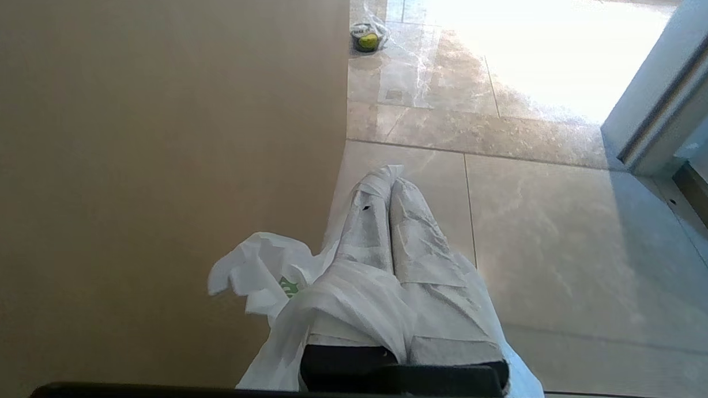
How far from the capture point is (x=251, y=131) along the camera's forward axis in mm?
358

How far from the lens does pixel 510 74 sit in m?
1.669

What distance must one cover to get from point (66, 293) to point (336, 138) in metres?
0.901

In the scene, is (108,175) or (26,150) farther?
(108,175)

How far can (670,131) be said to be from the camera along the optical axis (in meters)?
1.111

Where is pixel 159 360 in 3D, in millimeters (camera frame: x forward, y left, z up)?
(233, 124, -103)

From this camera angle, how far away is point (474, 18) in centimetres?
209.2

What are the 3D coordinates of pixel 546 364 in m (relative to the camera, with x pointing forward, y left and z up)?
(0.784, -0.408, -0.352)

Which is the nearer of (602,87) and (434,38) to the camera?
(602,87)

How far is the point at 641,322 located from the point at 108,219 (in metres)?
1.081

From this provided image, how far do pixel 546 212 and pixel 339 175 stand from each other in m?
0.624

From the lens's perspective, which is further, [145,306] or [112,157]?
[145,306]

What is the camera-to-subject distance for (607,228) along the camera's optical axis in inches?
41.62

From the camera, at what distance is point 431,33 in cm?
193.8

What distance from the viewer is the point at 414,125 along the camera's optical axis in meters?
1.361

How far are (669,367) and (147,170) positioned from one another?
1.053 m

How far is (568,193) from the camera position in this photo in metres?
1.150

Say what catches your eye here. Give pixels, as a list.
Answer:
- white trash bag (257, 275)
